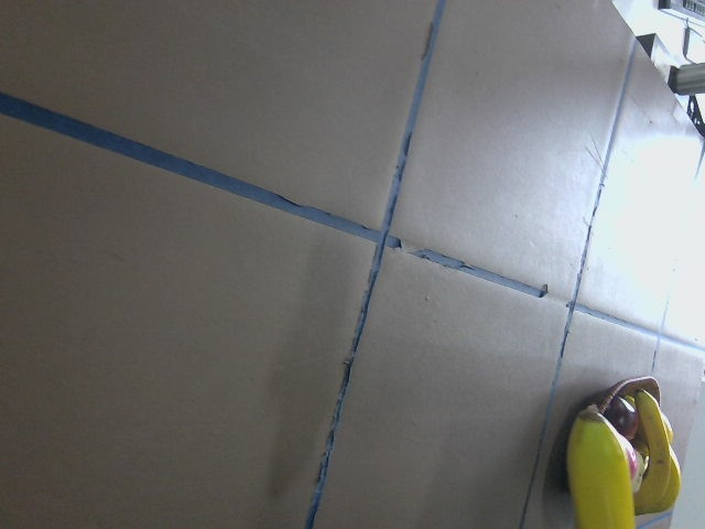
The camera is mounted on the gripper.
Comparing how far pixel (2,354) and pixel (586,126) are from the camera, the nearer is pixel (2,354).
